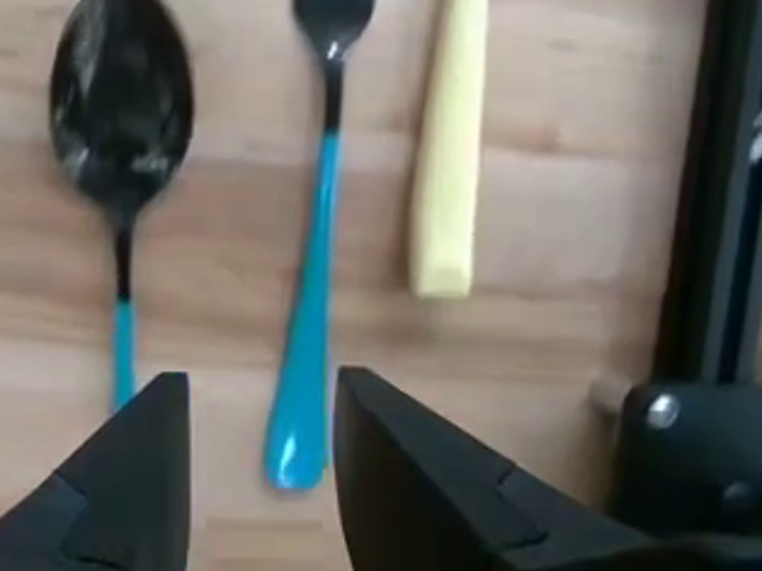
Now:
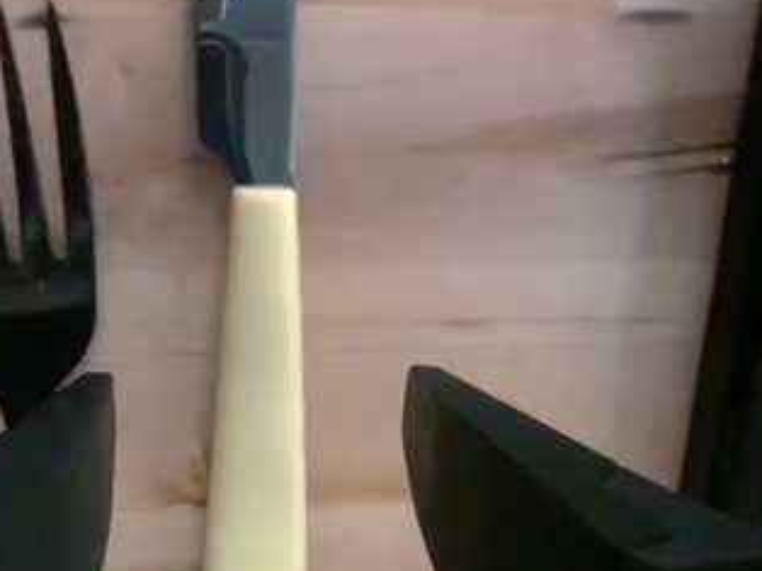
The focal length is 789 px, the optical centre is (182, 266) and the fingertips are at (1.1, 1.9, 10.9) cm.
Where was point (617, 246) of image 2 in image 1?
[647, 14]
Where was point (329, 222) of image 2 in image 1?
out of view
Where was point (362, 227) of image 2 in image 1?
out of view
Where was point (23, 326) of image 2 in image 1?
[337, 4]
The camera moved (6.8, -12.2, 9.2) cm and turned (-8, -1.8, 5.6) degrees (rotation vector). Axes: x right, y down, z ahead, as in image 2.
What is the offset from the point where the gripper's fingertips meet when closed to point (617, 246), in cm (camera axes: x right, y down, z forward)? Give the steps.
Match in image 1: (647, 14)
Lens distortion: small
With the camera's turn undone = (647, 14) rotated by (8, 1.8, -5.6) degrees = (677, -171)
Disparity in y = -171 − 246 = -417 px
Pixels from centre = -171 − 266 = -437 px
Depth = (focal length × move down − pixels from centre × move ahead) / disparity = (789 × (-12.2) − (-437) × 9.2) / (-417) = (-9625.8 − (-4020.4)) / (-417) = -5605.4 / (-417) = 13.4 cm
Right of the camera = (x − centre x) × depth / focal length = (617 − 182) × 13.4 / 789 = 7.4 cm
Down from the camera = (y − centre y) × depth / focal length = (246 − 266) × 13.4 / 789 = -0.3 cm
From the fingertips = (right, down, depth) − fingertips = (7.4, -0.3, 13.4) − (1.1, 1.9, 10.9) = (6.3, -2.2, 2.5) cm
Would the fingertips close on that exact spot? no
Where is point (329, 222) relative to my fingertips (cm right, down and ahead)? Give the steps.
Match in image 1: out of view, so can't triangulate
Estimated depth ≈ 12.6 cm
Right of the camera = (x − centre x) × depth / focal length = (329 − 182) × 12.6 / 789 = 2.3 cm
Down from the camera = (y − centre y) × depth / focal length = (222 − 266) × 12.6 / 789 = -0.7 cm
From the fingertips = (right, down, depth) − fingertips = (2.3, -0.7, 12.6) − (1.1, 1.9, 10.9) = (1.2, -2.6, 1.7) cm
Would the fingertips close on that exact spot? no
